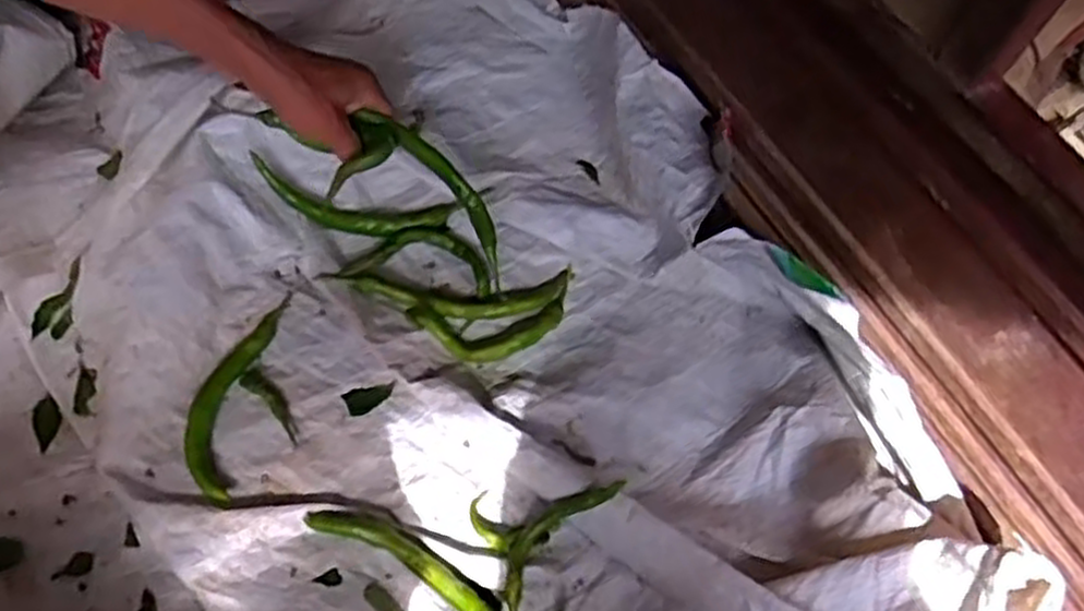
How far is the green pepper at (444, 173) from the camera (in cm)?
74.4
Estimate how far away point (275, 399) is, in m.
0.698
